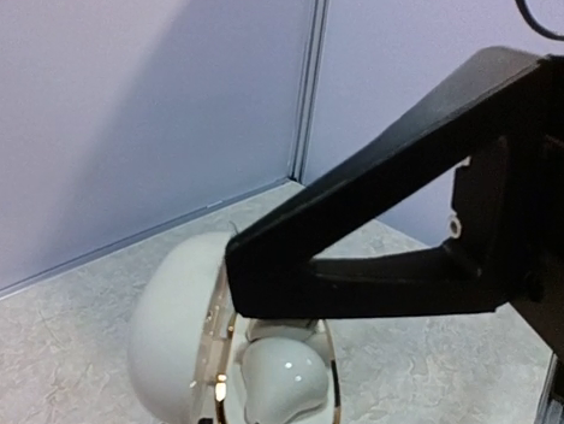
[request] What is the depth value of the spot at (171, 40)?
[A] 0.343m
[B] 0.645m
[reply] B
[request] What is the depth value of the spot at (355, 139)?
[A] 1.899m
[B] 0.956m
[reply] B
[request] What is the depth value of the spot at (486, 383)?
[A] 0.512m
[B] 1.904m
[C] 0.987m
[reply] A
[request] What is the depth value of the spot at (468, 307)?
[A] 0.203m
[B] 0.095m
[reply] B
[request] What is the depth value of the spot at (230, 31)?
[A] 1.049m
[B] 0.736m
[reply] B
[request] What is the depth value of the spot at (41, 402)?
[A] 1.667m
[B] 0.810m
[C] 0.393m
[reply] C
